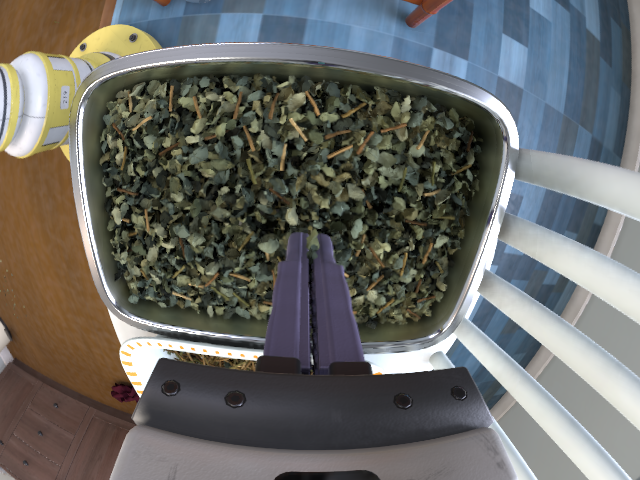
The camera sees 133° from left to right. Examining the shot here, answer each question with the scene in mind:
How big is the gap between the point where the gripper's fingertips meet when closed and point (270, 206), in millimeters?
48

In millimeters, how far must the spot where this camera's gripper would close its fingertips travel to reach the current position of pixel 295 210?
47

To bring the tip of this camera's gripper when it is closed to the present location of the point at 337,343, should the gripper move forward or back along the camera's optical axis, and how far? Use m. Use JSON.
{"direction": "back", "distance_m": 0.086}

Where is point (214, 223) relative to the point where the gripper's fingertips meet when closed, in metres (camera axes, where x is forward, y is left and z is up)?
(0.023, 0.070, 0.016)

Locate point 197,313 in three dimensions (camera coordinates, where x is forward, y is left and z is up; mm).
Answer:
(223, 109, -65)

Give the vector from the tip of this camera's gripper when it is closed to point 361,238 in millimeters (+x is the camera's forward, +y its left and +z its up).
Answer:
(35, -37, 5)

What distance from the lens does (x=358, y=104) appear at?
0.17 metres

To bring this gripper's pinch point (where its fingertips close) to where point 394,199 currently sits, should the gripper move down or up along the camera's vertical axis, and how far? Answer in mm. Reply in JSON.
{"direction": "up", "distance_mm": 32}

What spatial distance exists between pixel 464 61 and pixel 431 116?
24.09 inches

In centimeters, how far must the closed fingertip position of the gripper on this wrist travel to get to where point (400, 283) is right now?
10.3

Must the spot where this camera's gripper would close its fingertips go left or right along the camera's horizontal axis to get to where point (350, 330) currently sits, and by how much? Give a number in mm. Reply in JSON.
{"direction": "right", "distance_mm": 17}

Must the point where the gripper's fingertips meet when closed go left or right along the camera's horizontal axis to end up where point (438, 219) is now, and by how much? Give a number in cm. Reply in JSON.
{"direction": "right", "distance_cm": 10.0}

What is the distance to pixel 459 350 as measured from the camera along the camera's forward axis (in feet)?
3.17

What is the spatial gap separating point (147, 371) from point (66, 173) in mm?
793

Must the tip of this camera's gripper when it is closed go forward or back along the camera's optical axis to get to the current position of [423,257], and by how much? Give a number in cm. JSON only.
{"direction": "forward", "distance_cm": 4.4}

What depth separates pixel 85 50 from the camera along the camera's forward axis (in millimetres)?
418

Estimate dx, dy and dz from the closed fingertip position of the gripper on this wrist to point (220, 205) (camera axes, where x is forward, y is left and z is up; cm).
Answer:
(2.6, 6.7, 2.9)

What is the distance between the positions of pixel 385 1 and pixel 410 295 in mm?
680

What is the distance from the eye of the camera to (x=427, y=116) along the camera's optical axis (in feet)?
0.56

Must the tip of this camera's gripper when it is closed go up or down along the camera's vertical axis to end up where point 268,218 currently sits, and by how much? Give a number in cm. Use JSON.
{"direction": "up", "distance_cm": 2.0}
